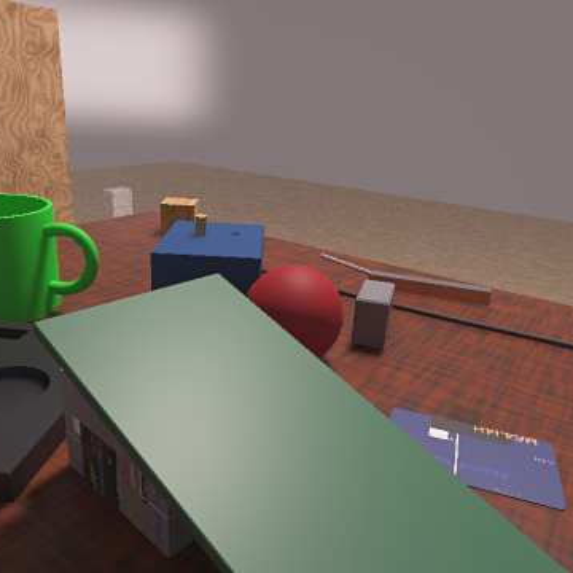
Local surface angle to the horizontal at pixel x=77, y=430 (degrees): 90°
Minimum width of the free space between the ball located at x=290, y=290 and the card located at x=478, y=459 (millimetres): 55mm
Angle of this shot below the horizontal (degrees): 20°
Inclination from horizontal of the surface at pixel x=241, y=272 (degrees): 90°
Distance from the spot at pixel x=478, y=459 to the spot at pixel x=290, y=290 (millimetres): 139mm
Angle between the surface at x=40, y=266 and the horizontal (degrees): 90°
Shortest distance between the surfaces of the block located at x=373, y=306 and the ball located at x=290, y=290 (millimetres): 20mm
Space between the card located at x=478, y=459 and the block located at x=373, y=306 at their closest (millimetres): 77mm
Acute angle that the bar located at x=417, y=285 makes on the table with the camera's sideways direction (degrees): 18°
